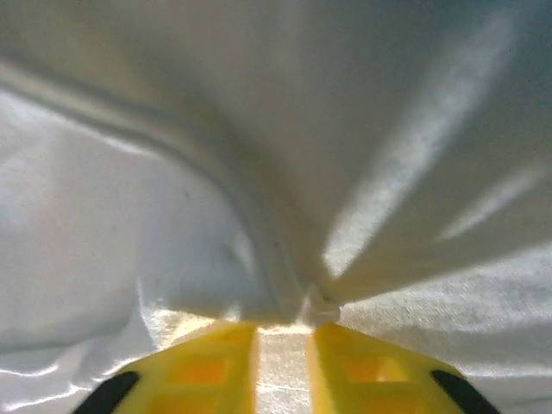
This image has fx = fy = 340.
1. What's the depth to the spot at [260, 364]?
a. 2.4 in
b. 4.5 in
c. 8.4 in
b.
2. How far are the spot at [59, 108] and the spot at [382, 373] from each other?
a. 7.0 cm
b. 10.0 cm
b.
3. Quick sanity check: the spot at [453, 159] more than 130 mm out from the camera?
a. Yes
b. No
b.
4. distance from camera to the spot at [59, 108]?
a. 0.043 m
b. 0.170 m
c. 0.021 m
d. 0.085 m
d.
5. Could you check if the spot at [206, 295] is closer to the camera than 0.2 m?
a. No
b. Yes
b.
